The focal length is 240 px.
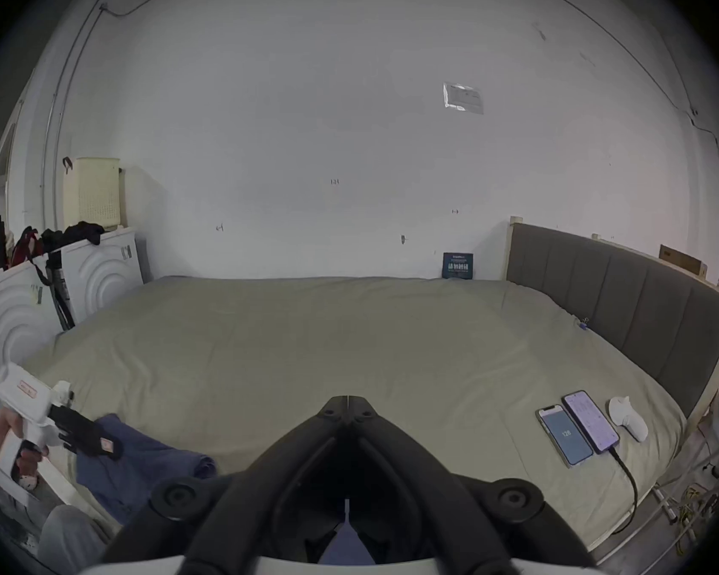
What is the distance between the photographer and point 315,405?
40.2 cm

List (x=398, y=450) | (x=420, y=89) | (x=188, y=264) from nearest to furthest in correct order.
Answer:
(x=398, y=450), (x=420, y=89), (x=188, y=264)

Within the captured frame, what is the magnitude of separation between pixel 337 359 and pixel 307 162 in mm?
969

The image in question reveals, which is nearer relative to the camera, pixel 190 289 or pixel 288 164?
pixel 190 289

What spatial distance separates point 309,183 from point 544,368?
3.888ft

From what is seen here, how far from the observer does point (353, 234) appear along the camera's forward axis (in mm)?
1192

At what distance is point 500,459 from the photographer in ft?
0.91

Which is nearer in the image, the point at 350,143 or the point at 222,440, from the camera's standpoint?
the point at 222,440

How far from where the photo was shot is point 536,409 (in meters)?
0.36

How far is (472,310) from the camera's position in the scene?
2.538ft

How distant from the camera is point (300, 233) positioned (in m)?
1.18

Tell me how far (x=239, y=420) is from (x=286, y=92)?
4.529 feet

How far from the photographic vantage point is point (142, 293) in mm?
887

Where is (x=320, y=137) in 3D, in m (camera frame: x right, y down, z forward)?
(-0.186, -0.737, 1.036)

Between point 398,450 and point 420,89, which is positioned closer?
point 398,450

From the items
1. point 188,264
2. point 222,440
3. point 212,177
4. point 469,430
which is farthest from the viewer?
point 188,264

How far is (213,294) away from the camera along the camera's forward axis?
90.5 centimetres

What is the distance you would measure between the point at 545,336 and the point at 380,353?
19.51 inches

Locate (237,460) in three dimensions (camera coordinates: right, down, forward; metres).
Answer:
(-0.181, 0.259, 0.270)

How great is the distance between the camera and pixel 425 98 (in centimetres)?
96.6

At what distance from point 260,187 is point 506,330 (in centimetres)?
123.3

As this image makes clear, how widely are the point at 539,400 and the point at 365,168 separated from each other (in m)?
1.13

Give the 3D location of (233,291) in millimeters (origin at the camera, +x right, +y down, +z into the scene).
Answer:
(-543, 15, 958)
